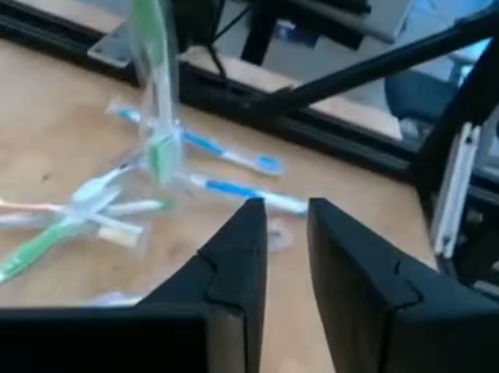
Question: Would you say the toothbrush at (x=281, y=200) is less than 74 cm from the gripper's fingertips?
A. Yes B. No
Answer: A.

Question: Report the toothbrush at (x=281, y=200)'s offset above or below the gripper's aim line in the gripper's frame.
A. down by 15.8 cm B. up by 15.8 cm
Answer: A.

